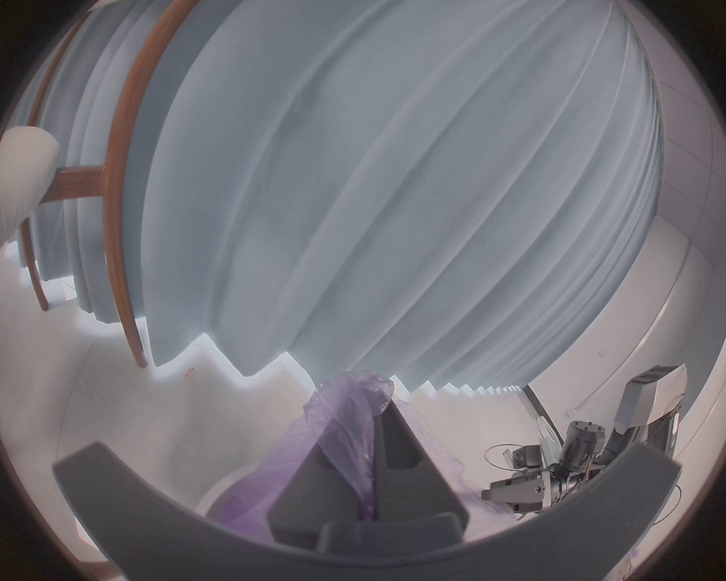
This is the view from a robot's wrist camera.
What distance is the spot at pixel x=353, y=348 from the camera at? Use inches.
approximately 15.1 inches

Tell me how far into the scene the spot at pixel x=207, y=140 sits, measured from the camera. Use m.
approximately 0.144 meters

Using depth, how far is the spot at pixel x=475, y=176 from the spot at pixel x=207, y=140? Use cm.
approximately 35.9 centimeters

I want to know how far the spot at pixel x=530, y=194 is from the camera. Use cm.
approximately 31.0 centimeters

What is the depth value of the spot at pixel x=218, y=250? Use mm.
approximately 266 millimeters

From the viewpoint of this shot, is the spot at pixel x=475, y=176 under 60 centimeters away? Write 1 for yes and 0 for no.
1

